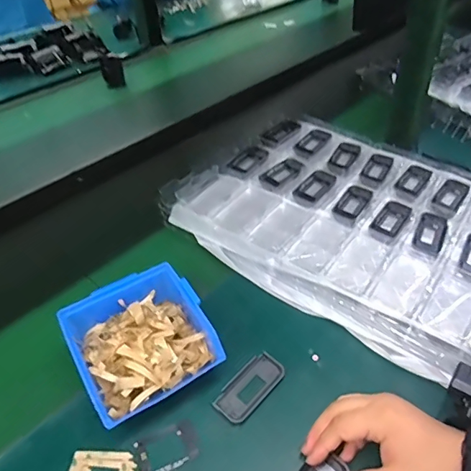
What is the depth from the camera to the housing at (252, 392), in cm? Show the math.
Edge pixels: (274, 359), (223, 416)
Real size across the view ~ 8.1 cm
Size in the image = sqrt((274 - 223)**2 + (416 - 359)**2) = 76 px
Focal length ~ 440 px
Depth = focal length * real size / size in the image = 440 * 8.1 / 76 = 46.9 cm
